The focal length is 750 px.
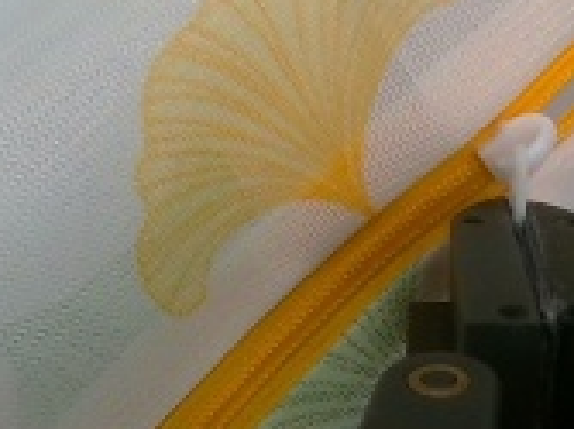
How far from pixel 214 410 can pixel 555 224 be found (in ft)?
0.175

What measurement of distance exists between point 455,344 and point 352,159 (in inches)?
1.87

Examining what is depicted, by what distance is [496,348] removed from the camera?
0.256 feet

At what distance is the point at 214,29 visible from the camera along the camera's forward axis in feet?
0.415

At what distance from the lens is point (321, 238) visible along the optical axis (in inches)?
4.45

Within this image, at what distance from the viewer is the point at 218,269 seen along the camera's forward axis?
0.399 feet

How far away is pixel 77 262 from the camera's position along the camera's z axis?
0.382 ft

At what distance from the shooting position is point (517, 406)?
0.256ft

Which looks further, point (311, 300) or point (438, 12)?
point (438, 12)

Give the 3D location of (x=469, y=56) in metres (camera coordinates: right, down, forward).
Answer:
(0.034, -0.029, 0.136)

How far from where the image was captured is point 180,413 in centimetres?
10.4

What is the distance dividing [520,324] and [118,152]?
6.9 centimetres

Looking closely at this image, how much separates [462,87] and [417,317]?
0.052m

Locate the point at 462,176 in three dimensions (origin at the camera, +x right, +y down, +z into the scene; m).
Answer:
(0.030, -0.007, 0.125)

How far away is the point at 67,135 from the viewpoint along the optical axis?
119 mm

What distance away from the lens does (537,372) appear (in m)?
0.077

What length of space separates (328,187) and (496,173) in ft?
0.094

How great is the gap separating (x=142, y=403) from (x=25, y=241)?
0.028m

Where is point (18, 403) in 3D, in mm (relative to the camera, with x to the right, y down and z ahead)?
(-36, 27, 112)
